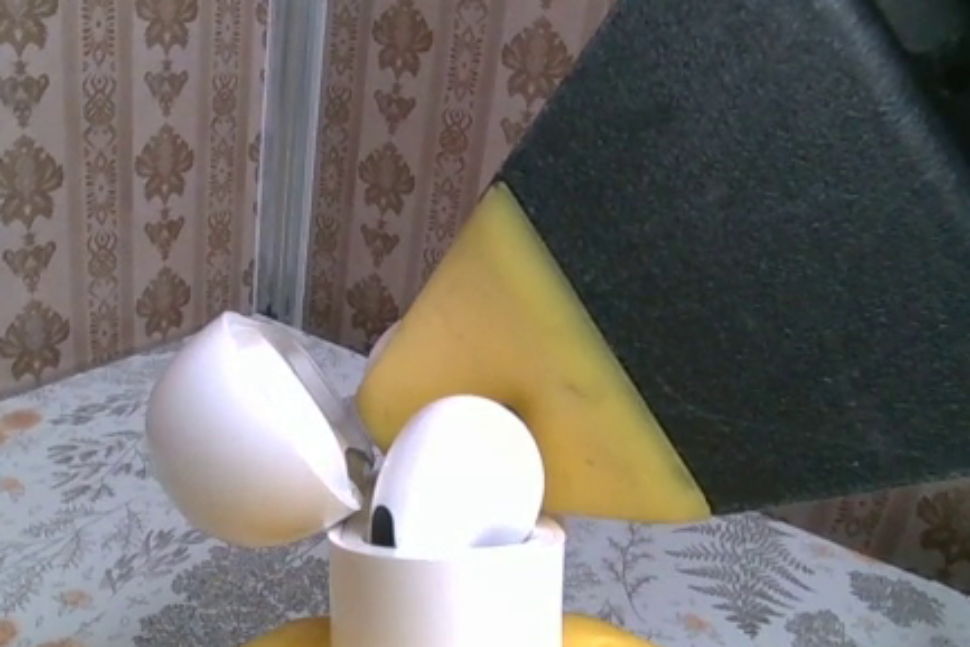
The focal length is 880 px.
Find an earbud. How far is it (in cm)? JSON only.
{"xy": [460, 473], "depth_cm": 7.5}
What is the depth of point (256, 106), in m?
0.876
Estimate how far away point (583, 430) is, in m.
0.080
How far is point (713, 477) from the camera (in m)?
0.077
